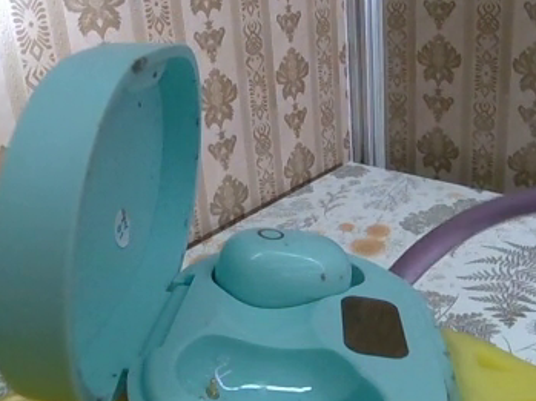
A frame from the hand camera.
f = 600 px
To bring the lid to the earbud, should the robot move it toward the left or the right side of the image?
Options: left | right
right
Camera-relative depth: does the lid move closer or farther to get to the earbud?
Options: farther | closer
farther
